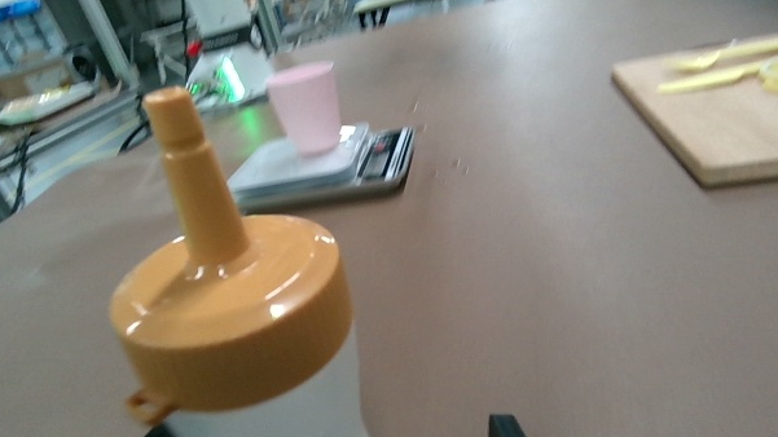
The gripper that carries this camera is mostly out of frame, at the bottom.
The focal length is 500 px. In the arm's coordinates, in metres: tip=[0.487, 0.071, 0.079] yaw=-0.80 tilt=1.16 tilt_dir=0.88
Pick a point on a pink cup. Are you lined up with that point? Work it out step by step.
Pink cup: at (302, 91)
Spot straight below the gripper: (345, 423)
Gap right in the picture ≈ -0.057 m
Gap up in the picture ≈ 0.408 m
Picture right, in the arm's axes = (cos(yaw), sin(yaw)) = (cos(-0.80), sin(-0.80)) = (0.697, -0.717)
Picture up, in the arm's axes = (-sin(yaw), cos(yaw)) = (0.717, 0.697)
Move = gap right · picture right + gap up · picture up = -0.057 · (0.697, -0.717) + 0.408 · (0.717, 0.697) = (0.253, 0.325) m
New position = tip + move = (0.487, 0.071) + (0.253, 0.325) = (0.740, 0.396) m
Distance to move = √(0.253² + 0.325²) = 0.412 m
Lined up (within 0.02 m)? 0.412 ≥ 0.02, so no
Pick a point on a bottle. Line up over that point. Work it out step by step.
Bottle: at (233, 319)
Spot straight below the gripper: (345, 423)
Gap right in the picture ≈ 0.002 m
Gap up in the picture ≈ -0.037 m, ignoring height (the point only appears above the landing spot because of the viewpoint)
Picture right, in the arm's axes = (cos(yaw), sin(yaw)) = (cos(-0.80), sin(-0.80)) = (0.697, -0.717)
Picture up, in the arm's axes = (-sin(yaw), cos(yaw)) = (0.717, 0.697)
Move = gap right · picture right + gap up · picture up = 0.002 · (0.697, -0.717) + (-0.037) · (0.717, 0.697) = (-0.025, -0.027) m
New position = tip + move = (0.487, 0.071) + (-0.025, -0.027) = (0.462, 0.044) m
Distance to move = √((-0.025)² + (-0.027)²) = 0.037 m
Already lined up (within 0.02 m)? 0.037 ≥ 0.02, so no
